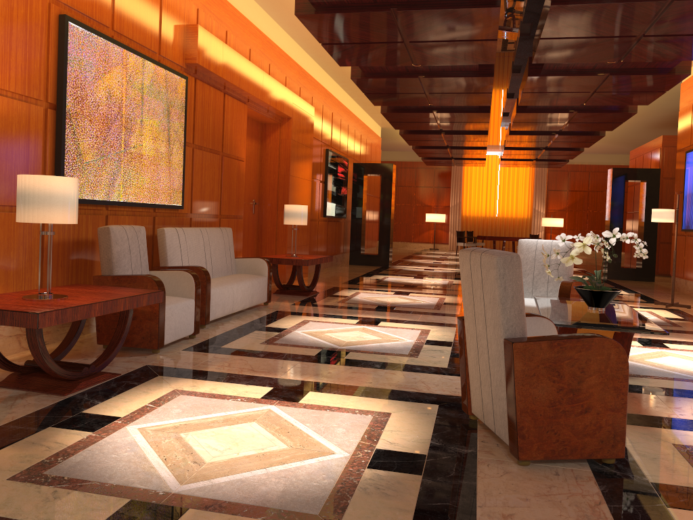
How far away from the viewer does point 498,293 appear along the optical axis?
2.75m

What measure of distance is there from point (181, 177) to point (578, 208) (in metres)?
21.1

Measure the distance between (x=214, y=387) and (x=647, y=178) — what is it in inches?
482

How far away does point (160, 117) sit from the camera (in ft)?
19.9

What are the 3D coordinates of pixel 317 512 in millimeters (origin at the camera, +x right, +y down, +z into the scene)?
(-106, 1018, 2206)

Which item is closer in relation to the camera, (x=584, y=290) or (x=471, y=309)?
(x=471, y=309)

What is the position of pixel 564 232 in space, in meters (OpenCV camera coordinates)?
(8.94, -0.14, 24.56)

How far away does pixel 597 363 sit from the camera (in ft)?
8.86

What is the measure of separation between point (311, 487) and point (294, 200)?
26.4 feet

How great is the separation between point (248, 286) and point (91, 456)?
4031mm

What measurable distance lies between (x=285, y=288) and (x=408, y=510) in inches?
256

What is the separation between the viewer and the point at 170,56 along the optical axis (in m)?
6.30

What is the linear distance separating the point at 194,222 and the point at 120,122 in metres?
1.85

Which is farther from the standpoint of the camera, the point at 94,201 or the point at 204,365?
the point at 94,201

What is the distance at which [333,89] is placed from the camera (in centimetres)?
1329

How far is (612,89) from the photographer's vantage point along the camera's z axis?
30.5 feet

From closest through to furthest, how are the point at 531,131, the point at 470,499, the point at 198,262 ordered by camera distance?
the point at 470,499 → the point at 198,262 → the point at 531,131

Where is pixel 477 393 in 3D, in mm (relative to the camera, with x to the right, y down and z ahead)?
(690, 827, 3158)

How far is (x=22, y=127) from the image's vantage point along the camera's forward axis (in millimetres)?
4328

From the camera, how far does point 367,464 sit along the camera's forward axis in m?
2.67

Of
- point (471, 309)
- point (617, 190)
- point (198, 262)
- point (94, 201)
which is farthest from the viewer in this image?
point (617, 190)

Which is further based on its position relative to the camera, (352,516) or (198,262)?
(198,262)

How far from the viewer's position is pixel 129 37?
219 inches
